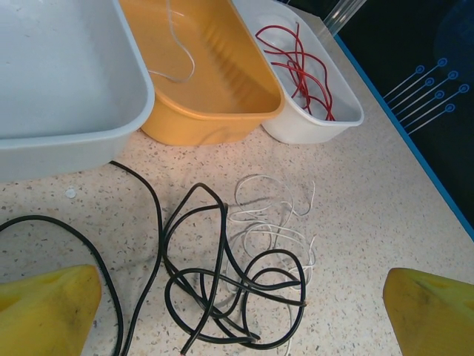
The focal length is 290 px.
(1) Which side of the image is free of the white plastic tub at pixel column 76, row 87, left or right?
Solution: Right
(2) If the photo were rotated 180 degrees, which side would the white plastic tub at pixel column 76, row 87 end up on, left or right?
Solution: Right
